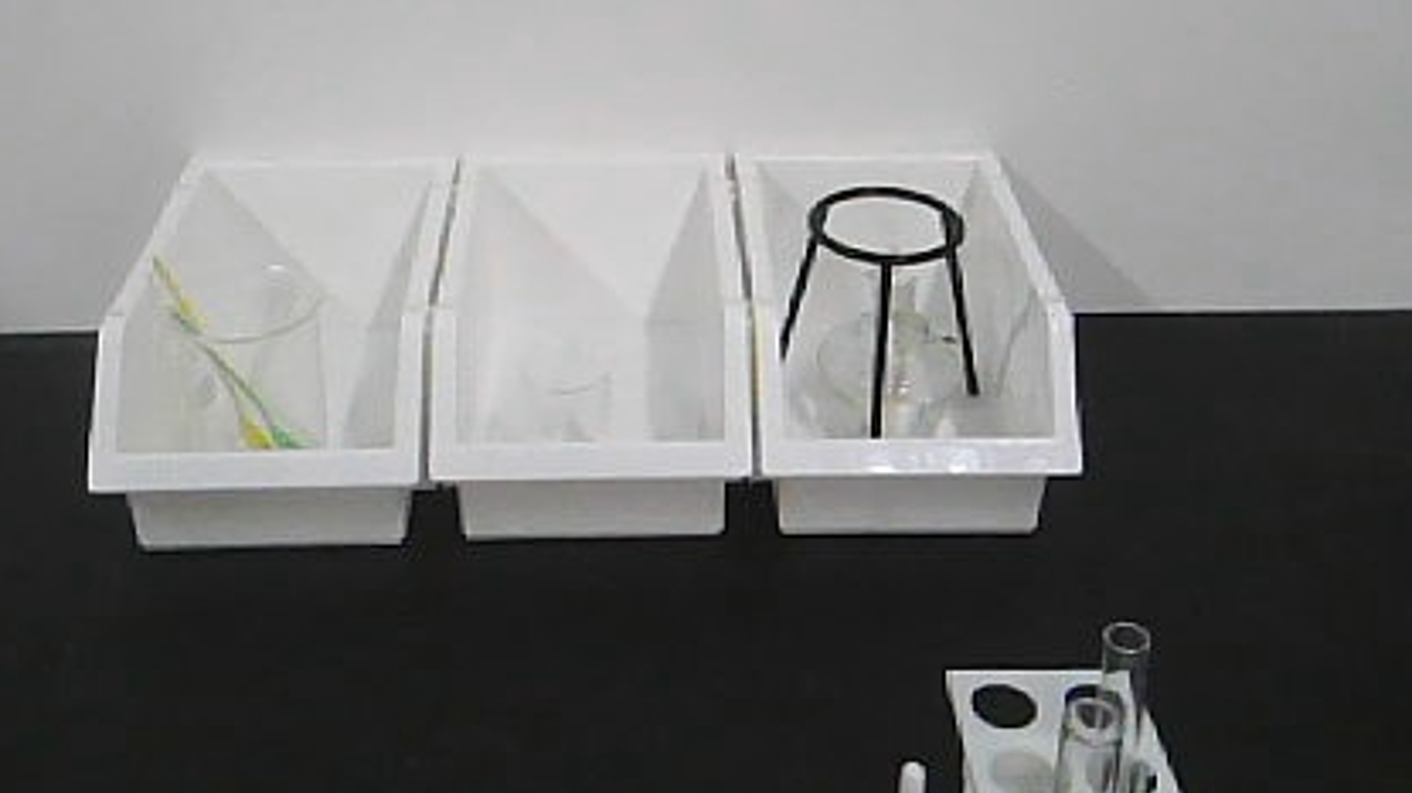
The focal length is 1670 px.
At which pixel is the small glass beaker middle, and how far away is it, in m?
(556, 403), 0.917 m
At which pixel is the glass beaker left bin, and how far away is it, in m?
(233, 338), 0.986 m
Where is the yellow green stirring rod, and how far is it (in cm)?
(256, 430), 90.2 cm
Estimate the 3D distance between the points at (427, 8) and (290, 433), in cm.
24.6
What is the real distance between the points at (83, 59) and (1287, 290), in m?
0.733
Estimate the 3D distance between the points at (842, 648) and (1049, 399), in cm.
16.1
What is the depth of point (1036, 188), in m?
0.988
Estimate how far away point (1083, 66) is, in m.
0.961
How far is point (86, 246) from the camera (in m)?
0.993
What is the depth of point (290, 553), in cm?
82.5
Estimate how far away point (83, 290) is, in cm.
100.8
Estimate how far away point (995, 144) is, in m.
0.979
